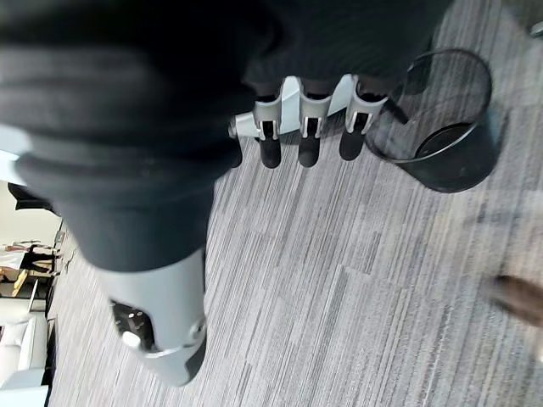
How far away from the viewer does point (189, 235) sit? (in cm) 6.1 cm.
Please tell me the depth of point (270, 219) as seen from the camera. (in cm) 102.0 cm.
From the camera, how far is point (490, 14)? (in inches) 25.2 in.
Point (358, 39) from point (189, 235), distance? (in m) 0.059 m.
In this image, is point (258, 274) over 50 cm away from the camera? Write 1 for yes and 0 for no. 1
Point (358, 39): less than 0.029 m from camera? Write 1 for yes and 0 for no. 0
